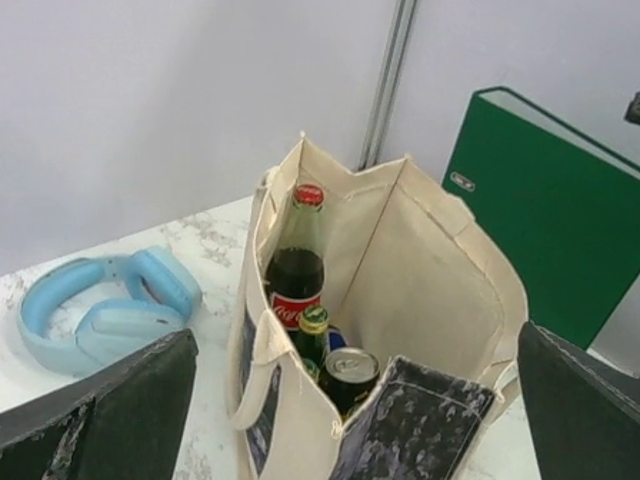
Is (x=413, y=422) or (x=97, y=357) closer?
(x=413, y=422)

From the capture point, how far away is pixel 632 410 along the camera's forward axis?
8.3 centimetres

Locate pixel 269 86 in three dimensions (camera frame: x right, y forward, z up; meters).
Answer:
(-0.078, 0.900, 0.240)

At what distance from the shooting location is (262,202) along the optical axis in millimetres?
492

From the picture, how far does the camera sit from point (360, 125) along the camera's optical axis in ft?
3.63

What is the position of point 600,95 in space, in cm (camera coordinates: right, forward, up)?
(40.3, 78.4, 20.9)

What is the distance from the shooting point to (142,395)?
114mm

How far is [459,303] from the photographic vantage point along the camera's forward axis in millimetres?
542

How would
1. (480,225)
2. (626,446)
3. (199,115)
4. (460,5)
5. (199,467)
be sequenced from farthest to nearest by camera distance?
(460,5) → (199,115) → (480,225) → (199,467) → (626,446)

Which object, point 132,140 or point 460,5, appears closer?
point 132,140

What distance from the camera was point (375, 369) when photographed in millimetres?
550

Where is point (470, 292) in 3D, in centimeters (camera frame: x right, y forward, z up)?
(14.6, 53.0, -5.0)

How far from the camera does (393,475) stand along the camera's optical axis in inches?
16.72

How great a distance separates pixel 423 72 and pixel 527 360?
944 millimetres

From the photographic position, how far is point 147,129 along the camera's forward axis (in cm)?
80.1

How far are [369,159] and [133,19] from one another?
57.6cm

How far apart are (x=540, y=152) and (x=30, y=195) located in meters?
0.64

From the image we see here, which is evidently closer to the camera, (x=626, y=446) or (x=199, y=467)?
(x=626, y=446)

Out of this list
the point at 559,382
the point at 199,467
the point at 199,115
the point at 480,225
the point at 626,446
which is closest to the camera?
the point at 626,446

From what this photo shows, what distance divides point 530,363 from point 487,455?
0.60 m

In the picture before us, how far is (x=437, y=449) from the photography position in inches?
15.57

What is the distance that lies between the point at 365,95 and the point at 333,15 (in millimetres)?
194

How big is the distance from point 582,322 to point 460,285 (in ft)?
0.90
